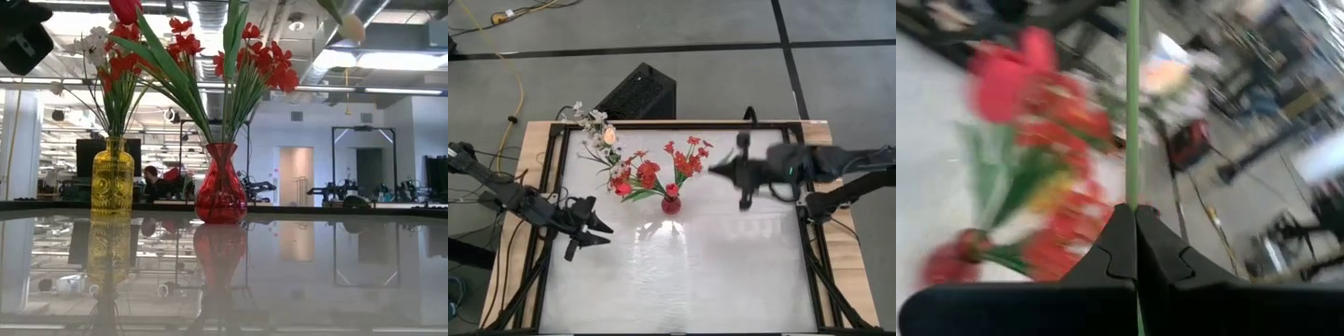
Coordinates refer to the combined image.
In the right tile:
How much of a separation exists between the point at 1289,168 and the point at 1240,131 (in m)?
0.772

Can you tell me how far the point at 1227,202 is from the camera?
132.46 inches

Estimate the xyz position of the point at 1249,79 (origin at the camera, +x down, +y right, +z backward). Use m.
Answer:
(-1.165, 1.700, -4.049)

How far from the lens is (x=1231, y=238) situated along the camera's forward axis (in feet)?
9.613

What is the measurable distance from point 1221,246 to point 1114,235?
2.886m

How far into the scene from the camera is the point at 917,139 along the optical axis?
1.515ft

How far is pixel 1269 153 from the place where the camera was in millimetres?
3766

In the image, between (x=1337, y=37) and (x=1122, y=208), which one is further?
(x=1337, y=37)

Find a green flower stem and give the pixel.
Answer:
[1132, 140]

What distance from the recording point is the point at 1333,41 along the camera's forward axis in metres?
3.490

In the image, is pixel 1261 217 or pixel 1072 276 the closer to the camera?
pixel 1072 276

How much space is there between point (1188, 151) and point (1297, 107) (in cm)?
181.0

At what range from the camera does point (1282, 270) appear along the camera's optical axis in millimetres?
2871

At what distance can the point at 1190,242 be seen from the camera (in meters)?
2.453

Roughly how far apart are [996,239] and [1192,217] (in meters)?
2.424

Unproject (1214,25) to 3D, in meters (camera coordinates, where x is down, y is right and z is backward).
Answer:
(-1.914, 1.267, -4.096)

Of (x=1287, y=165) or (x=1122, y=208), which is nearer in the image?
(x=1122, y=208)

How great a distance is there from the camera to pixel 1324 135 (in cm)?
361.2
